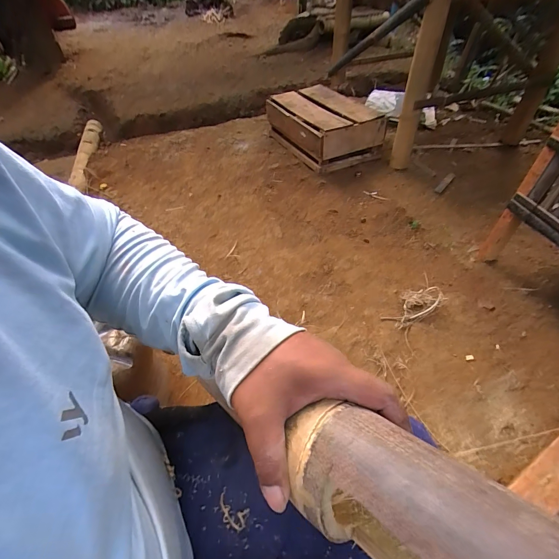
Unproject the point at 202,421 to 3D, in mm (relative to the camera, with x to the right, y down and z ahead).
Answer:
(-86, 157, 350)

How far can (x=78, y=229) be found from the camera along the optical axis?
0.812 ft

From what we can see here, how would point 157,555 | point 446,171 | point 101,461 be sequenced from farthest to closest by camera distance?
point 446,171, point 157,555, point 101,461

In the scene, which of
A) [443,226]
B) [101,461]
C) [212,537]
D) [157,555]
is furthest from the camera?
[443,226]

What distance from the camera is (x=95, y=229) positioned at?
27.4 cm

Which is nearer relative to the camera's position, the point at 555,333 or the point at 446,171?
the point at 555,333

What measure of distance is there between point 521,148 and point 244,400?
2.037 m

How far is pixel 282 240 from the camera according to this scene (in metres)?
1.182

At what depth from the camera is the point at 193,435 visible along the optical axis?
0.337 m

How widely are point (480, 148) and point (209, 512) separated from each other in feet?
6.281

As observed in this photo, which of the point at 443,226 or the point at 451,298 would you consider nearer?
the point at 451,298

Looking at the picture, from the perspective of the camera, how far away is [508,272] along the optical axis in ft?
3.406

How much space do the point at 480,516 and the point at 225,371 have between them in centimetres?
15.7

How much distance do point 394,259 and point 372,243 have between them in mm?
111

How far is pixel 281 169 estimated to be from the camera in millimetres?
1536

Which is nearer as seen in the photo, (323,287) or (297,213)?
(323,287)

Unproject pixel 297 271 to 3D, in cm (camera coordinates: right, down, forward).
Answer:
(6.0, -2.8, 105.2)

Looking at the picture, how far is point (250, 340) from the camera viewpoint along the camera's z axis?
0.752 ft

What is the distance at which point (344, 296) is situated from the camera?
3.210 ft

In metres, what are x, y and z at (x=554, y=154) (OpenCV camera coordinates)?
(0.687, -0.311, 0.789)

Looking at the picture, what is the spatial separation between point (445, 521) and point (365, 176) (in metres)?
1.470

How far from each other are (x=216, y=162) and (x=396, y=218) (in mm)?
961

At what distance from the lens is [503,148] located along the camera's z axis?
158.1 centimetres
